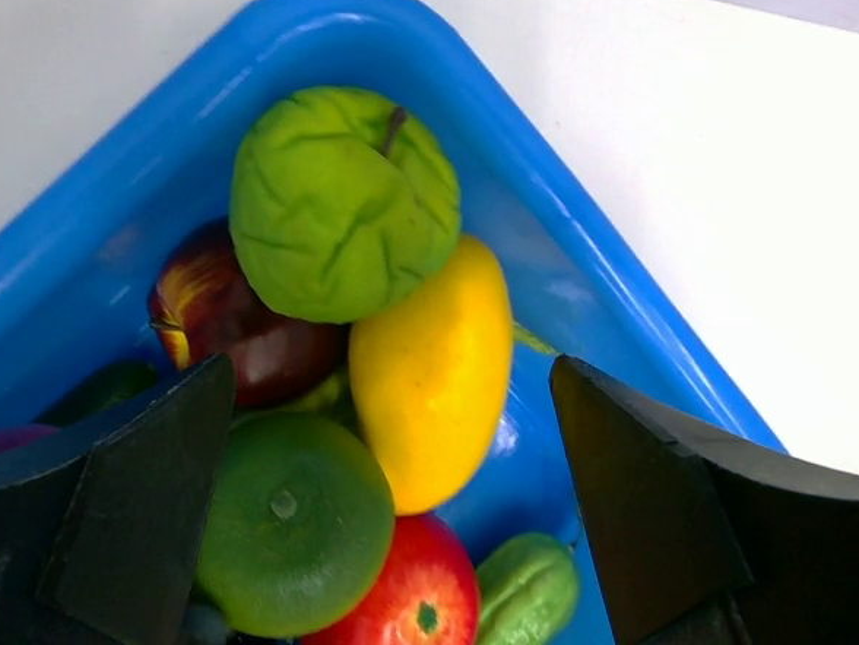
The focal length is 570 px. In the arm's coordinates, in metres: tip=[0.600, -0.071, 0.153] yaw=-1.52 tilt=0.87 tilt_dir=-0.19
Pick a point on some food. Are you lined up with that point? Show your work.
Food: at (345, 199)
Going straight down, the gripper lands at: (350, 347)
Offset right in the image: about -0.014 m
Offset up in the image: about 0.045 m
Image right, in the arm's axes = (cos(yaw), sin(yaw)) = (cos(-1.52), sin(-1.52)) = (0.051, -0.999)
Image up, in the arm's axes = (-sin(yaw), cos(yaw)) = (0.999, 0.051)
Move = offset right * image right + offset up * image up = -0.014 * (0.051, -0.999) + 0.045 * (0.999, 0.051) = (0.044, 0.016) m
Goal = tip + move = (0.600, -0.071) + (0.044, 0.016) = (0.644, -0.055) m
Distance to move = sqrt(0.044^2 + 0.016^2) = 0.047 m
Lined up (within 0.02 m)? 0.047 >= 0.02, so no
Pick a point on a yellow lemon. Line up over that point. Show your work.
Yellow lemon: at (428, 359)
Going straight down, the gripper lands at: (350, 347)
Offset right in the image: about 0.025 m
Offset up in the image: about -0.002 m
Image right, in the arm's axes = (cos(yaw), sin(yaw)) = (cos(-1.52), sin(-1.52)) = (0.051, -0.999)
Image up, in the arm's axes = (-sin(yaw), cos(yaw)) = (0.999, 0.051)
Move = offset right * image right + offset up * image up = 0.025 * (0.051, -0.999) + (-0.002) * (0.999, 0.051) = (-0.001, -0.025) m
Goal = tip + move = (0.600, -0.071) + (-0.001, -0.025) = (0.599, -0.096) m
Distance to move = sqrt((-0.001)^2 + (-0.025)^2) = 0.025 m
Lined up before the move (within 0.02 m)? 0.025 >= 0.02, so no
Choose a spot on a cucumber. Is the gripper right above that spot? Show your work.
Cucumber: at (529, 579)
Going straight down, the gripper lands at: (350, 347)
Offset right in the image: about 0.094 m
Offset up in the image: about -0.116 m
Image right, in the arm's axes = (cos(yaw), sin(yaw)) = (cos(-1.52), sin(-1.52)) = (0.051, -0.999)
Image up, in the arm's axes = (-sin(yaw), cos(yaw)) = (0.999, 0.051)
Move = offset right * image right + offset up * image up = 0.094 * (0.051, -0.999) + (-0.116) * (0.999, 0.051) = (-0.111, -0.100) m
Goal = tip + move = (0.600, -0.071) + (-0.111, -0.100) = (0.489, -0.171) m
Distance to move = sqrt((-0.111)^2 + (-0.100)^2) = 0.149 m
Lined up (within 0.02 m)? 0.149 >= 0.02, so no
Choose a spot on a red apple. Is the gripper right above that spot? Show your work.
Red apple: at (205, 309)
Going straight down, the gripper lands at: (350, 347)
Offset right in the image: about -0.050 m
Offset up in the image: about 0.014 m
Image right, in the arm's axes = (cos(yaw), sin(yaw)) = (cos(-1.52), sin(-1.52)) = (0.051, -0.999)
Image up, in the arm's axes = (-sin(yaw), cos(yaw)) = (0.999, 0.051)
Move = offset right * image right + offset up * image up = -0.050 * (0.051, -0.999) + 0.014 * (0.999, 0.051) = (0.011, 0.051) m
Goal = tip + move = (0.600, -0.071) + (0.011, 0.051) = (0.611, -0.020) m
Distance to move = sqrt(0.011^2 + 0.051^2) = 0.052 m
Lined up (within 0.02 m)? 0.052 >= 0.02, so no
